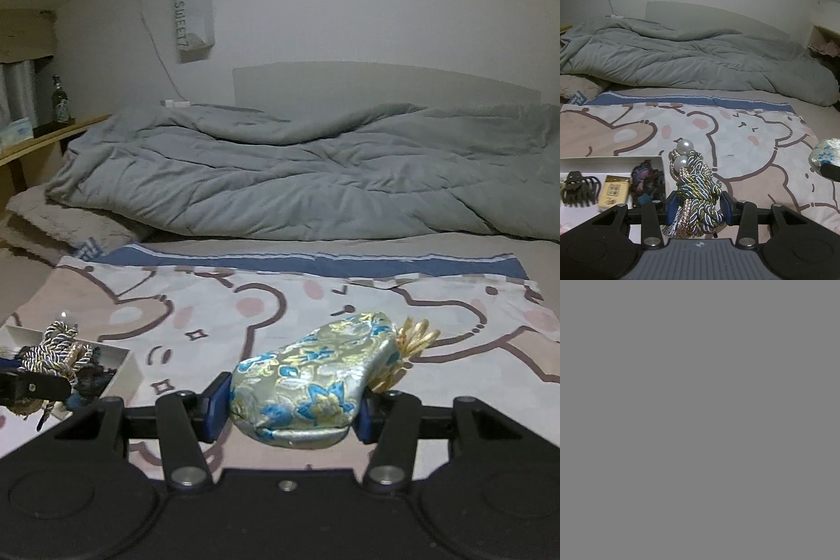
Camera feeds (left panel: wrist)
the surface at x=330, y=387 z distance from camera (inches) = 4
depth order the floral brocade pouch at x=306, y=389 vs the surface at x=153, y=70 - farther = surface at x=153, y=70
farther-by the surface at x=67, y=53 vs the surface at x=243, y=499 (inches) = 39
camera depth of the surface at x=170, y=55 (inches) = 41
